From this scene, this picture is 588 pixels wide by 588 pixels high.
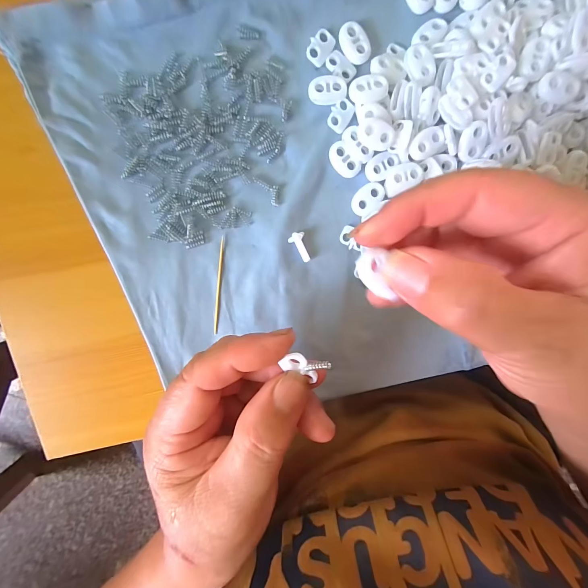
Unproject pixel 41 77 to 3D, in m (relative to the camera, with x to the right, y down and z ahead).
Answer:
(-0.137, -0.117, 0.164)

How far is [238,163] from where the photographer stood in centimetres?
18.2

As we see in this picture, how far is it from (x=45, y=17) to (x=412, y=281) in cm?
22.9

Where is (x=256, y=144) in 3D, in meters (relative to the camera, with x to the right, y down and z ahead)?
(-0.022, -0.089, 0.181)

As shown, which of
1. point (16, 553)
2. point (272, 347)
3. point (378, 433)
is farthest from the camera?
point (16, 553)

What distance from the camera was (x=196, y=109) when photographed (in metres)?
0.174

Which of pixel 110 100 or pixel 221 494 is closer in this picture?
pixel 221 494

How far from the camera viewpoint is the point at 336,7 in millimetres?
176

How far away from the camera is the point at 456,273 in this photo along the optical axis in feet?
0.308

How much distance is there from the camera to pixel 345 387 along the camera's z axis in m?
0.208

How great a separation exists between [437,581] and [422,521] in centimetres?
2.4

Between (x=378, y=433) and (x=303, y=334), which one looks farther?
(x=378, y=433)

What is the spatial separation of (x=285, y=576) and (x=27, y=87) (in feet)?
0.964

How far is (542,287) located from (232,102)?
0.178 metres

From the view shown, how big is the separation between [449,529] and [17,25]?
347 mm

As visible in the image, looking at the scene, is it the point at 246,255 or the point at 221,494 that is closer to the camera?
the point at 221,494

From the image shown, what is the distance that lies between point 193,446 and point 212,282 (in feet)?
0.315

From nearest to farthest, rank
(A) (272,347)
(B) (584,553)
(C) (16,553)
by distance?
(A) (272,347) < (B) (584,553) < (C) (16,553)

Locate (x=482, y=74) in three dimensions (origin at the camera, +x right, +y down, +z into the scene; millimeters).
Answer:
(106, -124, 171)

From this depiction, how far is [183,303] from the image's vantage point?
0.622 ft

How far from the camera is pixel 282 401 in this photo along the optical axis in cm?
12.4

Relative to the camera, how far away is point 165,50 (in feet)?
0.556

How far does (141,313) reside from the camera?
0.186 meters
